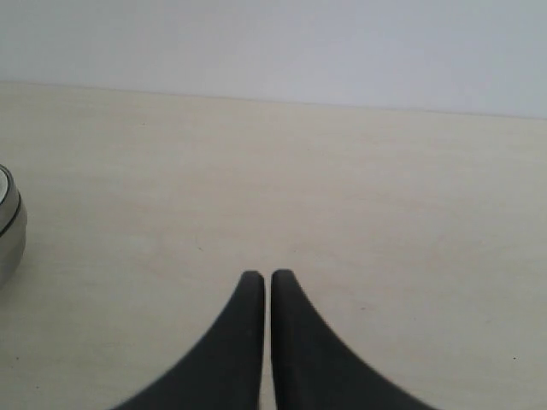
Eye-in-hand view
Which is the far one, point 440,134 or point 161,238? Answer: point 440,134
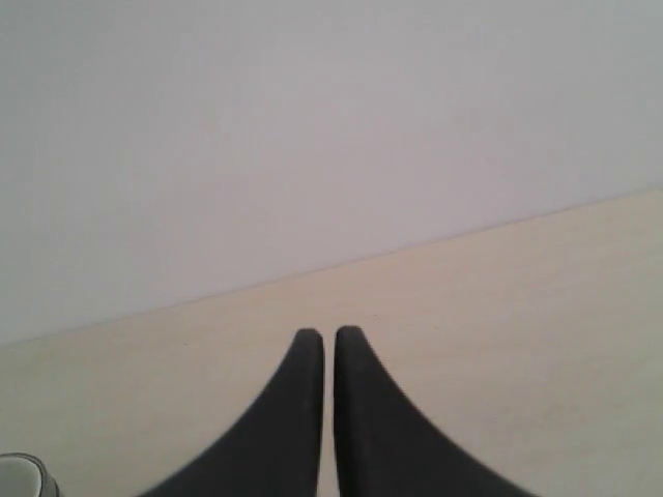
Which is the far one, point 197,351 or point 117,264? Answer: point 117,264
